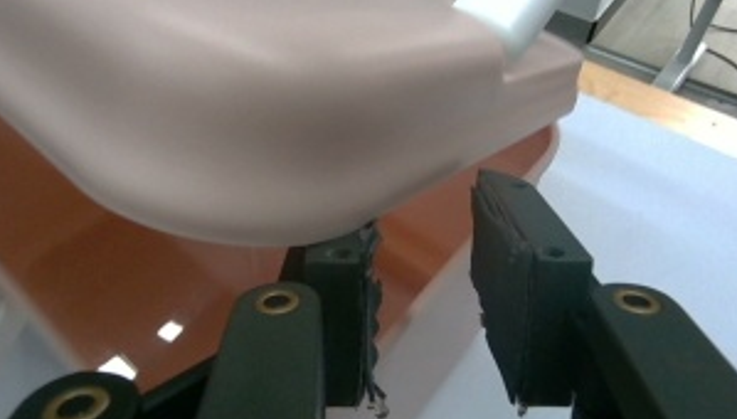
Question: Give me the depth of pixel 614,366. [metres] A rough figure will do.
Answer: 0.06 m

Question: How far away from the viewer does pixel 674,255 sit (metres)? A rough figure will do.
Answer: 0.30 m

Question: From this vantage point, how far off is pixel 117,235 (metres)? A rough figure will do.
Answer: 0.30 m

